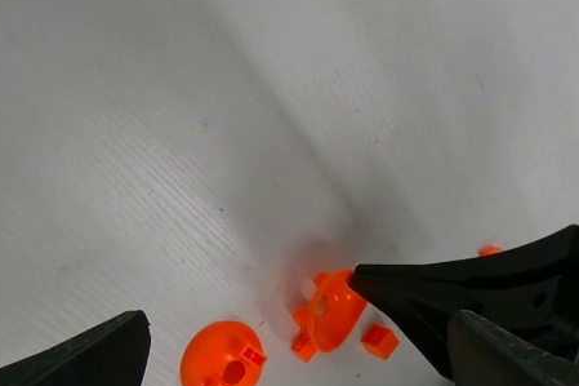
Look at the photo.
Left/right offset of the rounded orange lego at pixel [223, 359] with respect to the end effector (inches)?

Left: 1.6 inches.

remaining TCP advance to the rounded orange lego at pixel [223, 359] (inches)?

Roughly 1.6 inches.

